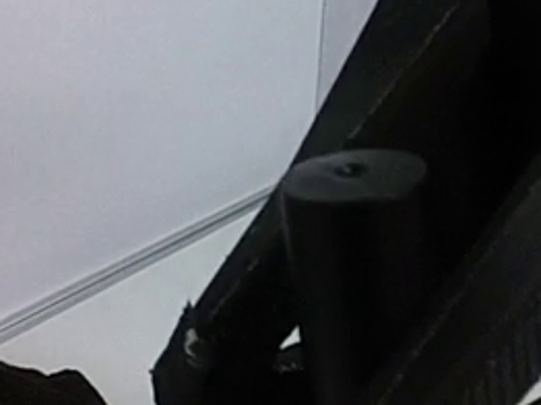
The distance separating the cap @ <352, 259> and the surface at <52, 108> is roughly 23 inches.
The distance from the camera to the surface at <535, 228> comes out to 3 inches.
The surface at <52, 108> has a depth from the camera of 24 inches.
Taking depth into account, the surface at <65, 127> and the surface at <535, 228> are 24 inches apart.
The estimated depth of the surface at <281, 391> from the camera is 4 inches.
